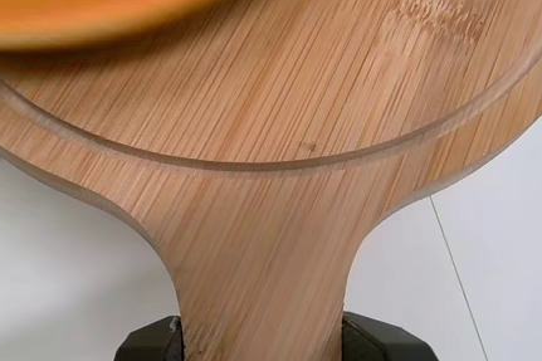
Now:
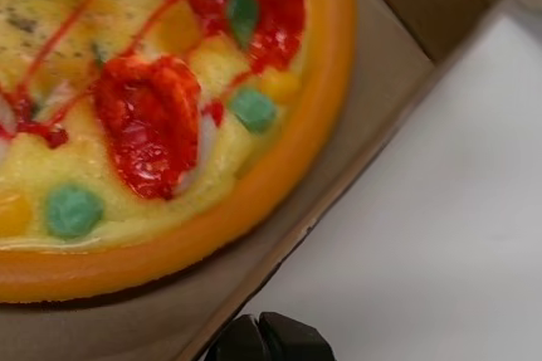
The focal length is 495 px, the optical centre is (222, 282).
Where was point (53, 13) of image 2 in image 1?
out of view
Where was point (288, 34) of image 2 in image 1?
out of view
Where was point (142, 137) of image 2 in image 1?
out of view
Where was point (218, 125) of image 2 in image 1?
out of view
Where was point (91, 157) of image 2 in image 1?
out of view
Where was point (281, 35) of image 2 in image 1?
out of view
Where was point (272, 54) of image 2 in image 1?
out of view
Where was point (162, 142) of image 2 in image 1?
out of view
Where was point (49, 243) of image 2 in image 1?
out of view
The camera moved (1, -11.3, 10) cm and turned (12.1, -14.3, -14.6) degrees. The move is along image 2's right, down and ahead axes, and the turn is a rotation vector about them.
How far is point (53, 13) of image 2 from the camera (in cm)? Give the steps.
In image 1: out of view, so can't triangulate
Estimated depth: about 10.9 cm
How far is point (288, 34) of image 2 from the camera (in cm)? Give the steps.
In image 1: out of view, so can't triangulate
Estimated depth: about 12.3 cm
